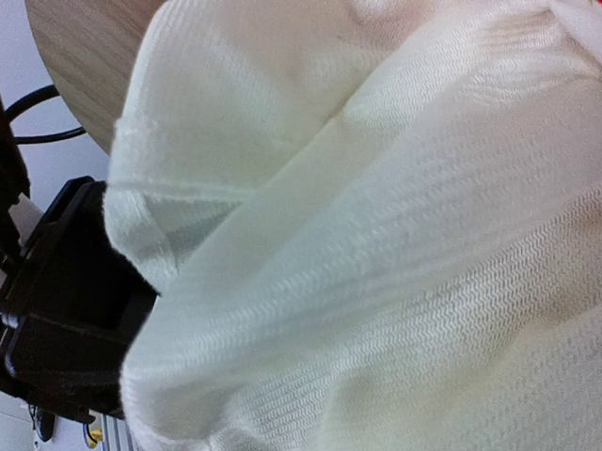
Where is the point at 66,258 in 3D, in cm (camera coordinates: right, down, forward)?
(-8.4, 1.2, 9.9)

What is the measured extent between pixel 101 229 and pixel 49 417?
59.7cm

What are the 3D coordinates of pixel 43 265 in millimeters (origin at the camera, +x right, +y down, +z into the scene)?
(-87, 14, 89)

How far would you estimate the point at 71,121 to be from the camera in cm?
38.9

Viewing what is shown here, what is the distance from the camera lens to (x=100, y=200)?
114 millimetres

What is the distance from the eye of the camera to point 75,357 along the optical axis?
73 mm

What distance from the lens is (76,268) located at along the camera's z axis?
103 millimetres

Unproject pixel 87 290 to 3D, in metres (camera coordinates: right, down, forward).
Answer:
(-0.080, 0.025, 0.106)

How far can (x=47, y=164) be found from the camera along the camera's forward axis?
40.4 centimetres

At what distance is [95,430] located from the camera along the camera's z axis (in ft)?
0.980

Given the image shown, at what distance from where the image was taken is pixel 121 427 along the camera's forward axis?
0.266m

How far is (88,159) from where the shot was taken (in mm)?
436

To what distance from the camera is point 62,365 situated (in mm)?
71
